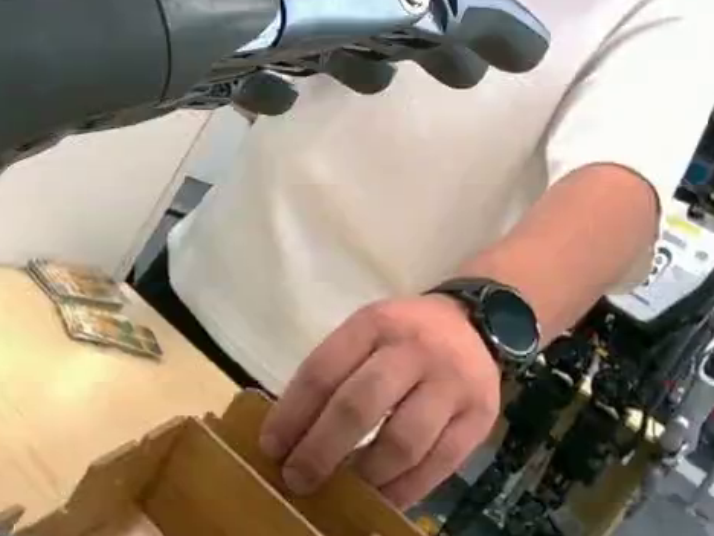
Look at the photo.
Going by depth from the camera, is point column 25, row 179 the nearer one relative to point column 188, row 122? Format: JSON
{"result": true}
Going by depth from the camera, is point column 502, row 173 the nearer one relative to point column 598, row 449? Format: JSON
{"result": true}
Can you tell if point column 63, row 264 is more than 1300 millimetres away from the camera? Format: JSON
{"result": false}
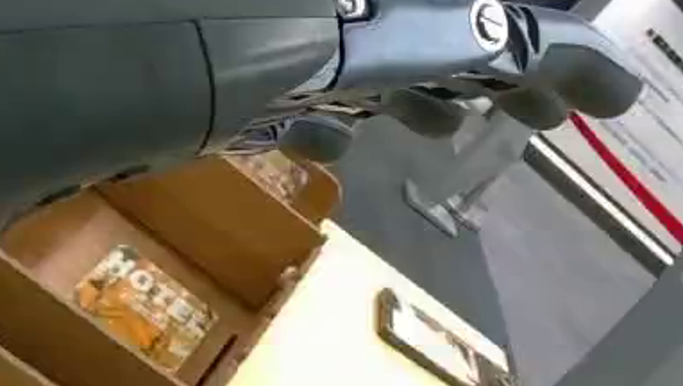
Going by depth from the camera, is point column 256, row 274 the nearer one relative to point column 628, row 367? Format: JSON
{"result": true}
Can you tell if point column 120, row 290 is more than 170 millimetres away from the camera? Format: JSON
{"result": true}
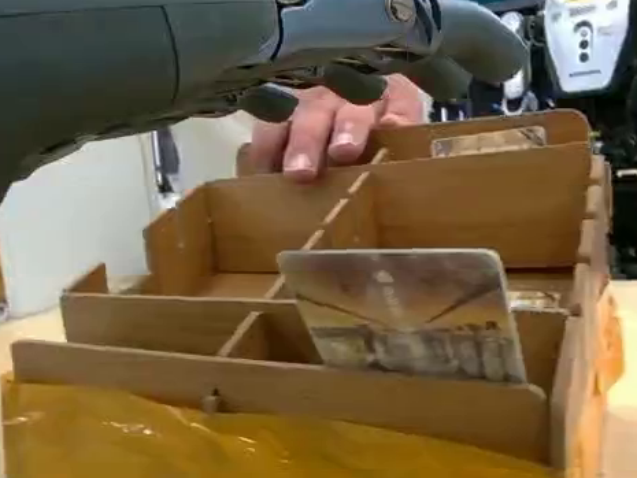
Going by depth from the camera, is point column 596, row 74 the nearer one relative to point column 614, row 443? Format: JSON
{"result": false}
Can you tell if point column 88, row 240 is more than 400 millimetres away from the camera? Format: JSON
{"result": true}
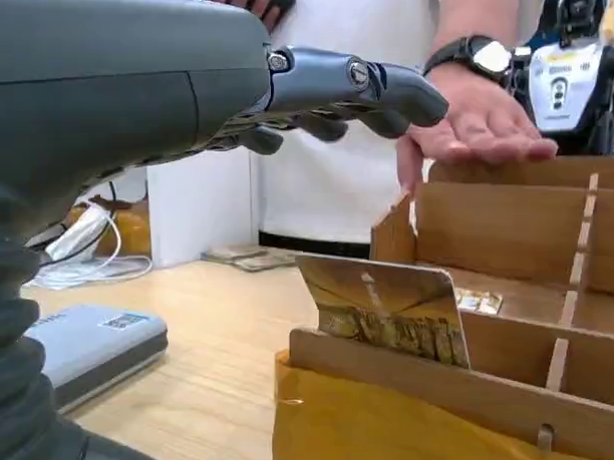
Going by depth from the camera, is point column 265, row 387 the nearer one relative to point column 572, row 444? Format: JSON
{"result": false}
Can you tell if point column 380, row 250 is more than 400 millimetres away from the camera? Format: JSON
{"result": false}
